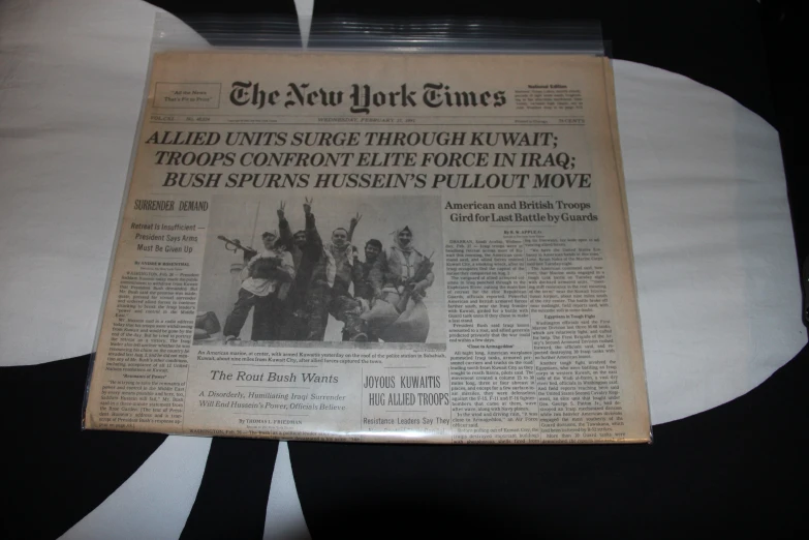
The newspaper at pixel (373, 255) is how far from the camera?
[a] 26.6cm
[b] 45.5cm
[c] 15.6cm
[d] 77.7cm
[b] 45.5cm
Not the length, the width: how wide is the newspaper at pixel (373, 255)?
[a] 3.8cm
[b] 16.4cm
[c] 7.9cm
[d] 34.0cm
[d] 34.0cm
